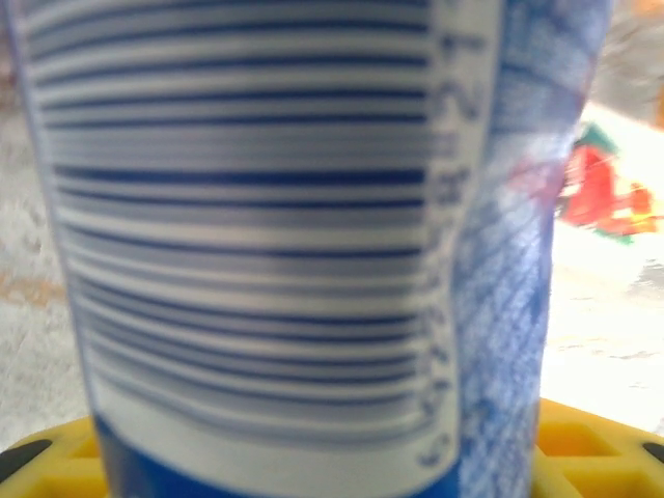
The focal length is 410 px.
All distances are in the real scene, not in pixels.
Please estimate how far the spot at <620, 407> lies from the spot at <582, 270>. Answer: roughly 68 millimetres
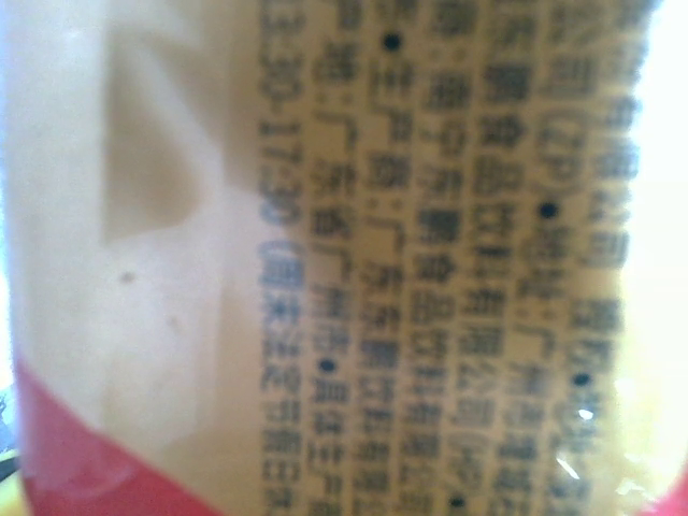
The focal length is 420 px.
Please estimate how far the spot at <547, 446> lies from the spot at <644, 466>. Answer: roughly 13 millimetres
